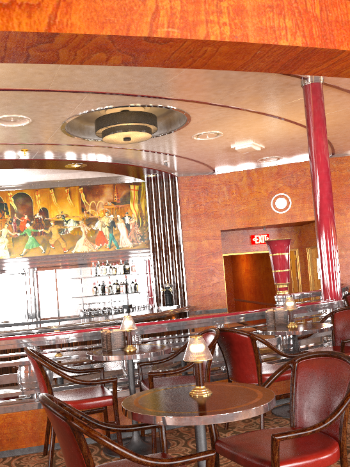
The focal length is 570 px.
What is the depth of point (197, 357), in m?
2.398
